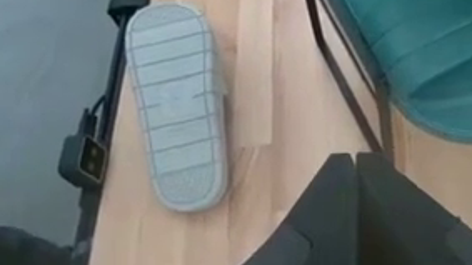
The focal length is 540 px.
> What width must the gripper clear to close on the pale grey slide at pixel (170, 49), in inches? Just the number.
3.6
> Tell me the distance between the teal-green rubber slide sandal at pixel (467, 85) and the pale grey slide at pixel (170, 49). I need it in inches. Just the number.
13.9
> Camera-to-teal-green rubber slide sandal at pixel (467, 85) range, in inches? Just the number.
15.4
